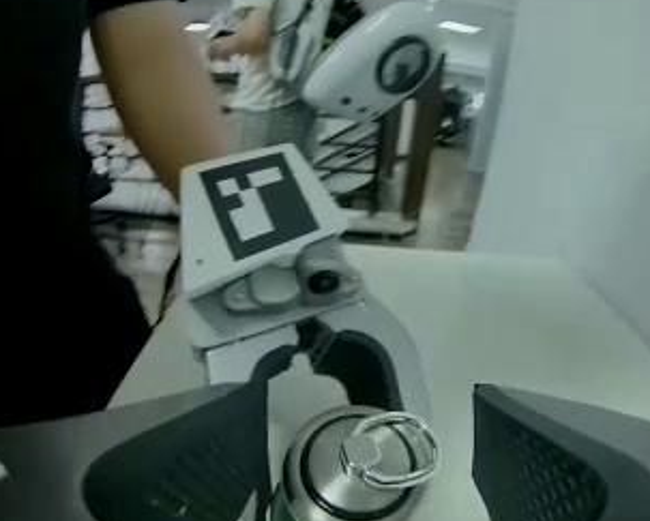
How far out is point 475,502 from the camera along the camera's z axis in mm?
194

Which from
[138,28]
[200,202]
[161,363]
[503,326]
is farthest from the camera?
[503,326]

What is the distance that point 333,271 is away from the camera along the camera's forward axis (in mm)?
150

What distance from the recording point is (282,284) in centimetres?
15.0

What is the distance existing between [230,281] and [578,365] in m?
0.375

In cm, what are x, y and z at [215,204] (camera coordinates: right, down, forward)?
(-5.0, -2.5, 14.5)

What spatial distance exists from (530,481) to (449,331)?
0.972 ft

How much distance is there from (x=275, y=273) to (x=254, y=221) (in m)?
0.026

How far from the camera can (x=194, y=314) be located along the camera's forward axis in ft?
0.487

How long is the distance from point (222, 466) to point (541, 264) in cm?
54.3

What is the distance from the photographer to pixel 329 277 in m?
0.154

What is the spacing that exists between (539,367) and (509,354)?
0.118 ft

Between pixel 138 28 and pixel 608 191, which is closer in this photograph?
pixel 138 28

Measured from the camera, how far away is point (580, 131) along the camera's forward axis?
18.07 inches

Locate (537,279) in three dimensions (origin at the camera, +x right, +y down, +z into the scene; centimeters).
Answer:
(31.9, 3.4, 42.9)

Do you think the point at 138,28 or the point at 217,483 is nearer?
the point at 217,483

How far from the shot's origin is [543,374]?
0.291 m

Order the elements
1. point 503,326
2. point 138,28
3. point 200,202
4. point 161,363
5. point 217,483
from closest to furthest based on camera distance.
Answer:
point 217,483 → point 200,202 → point 138,28 → point 161,363 → point 503,326

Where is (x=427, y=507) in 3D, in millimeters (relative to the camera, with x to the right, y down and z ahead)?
(68, 177, 195)

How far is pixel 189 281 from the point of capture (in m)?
0.136

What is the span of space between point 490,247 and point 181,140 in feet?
2.758

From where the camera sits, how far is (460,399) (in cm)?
27.0

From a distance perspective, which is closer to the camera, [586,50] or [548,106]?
[586,50]
